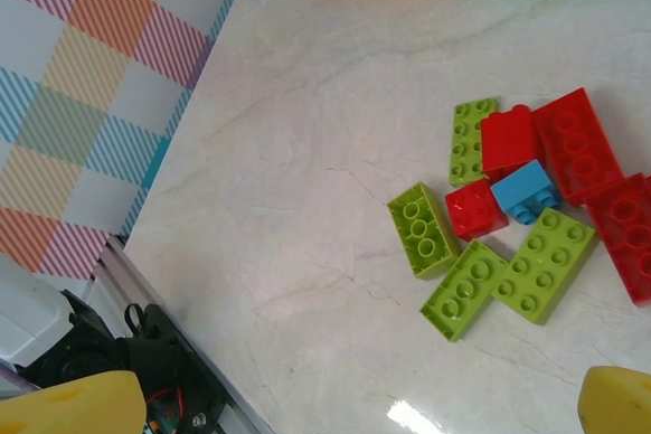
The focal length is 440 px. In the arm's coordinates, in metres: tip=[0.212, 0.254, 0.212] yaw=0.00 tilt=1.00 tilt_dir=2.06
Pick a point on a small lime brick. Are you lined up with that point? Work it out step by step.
Small lime brick: at (560, 242)
Spot straight below the gripper: (576, 393)
Error right in the image ≈ 0.011 m (measured in the arm's xy plane; from this camera angle, the point appears left of the landing spot)
Error up in the image ≈ 0.081 m
Image right, in the arm's axes = (cos(yaw), sin(yaw)) = (cos(0.00), sin(0.00)) = (1.000, 0.000)
Image up, in the arm's axes = (-sin(yaw), cos(yaw)) = (0.000, 1.000)
Move = error right · image right + error up · image up = 0.011 · (1.000, 0.000) + 0.081 · (0.000, 1.000) = (0.011, 0.081) m
New position = tip + move = (0.212, 0.254) + (0.011, 0.081) = (0.223, 0.335) m
Length of the move = √(0.011² + 0.081²) = 0.082 m
Lined up (within 0.02 m)? 0.082 ≥ 0.02, so no
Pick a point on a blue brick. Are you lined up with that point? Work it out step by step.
Blue brick: at (528, 191)
Spot straight below the gripper: (576, 393)
Error right in the image ≈ 0.001 m
Error up in the image ≈ 0.112 m
Image right, in the arm's axes = (cos(yaw), sin(yaw)) = (cos(0.00), sin(0.00)) = (1.000, 0.000)
Image up, in the arm's axes = (-sin(yaw), cos(yaw)) = (0.000, 1.000)
Move = error right · image right + error up · image up = 0.001 · (1.000, 0.000) + 0.112 · (0.000, 1.000) = (0.001, 0.112) m
New position = tip + move = (0.212, 0.254) + (0.001, 0.112) = (0.213, 0.366) m
Length of the move = √(0.001² + 0.112²) = 0.112 m
Lined up (within 0.02 m)? 0.112 ≥ 0.02, so no
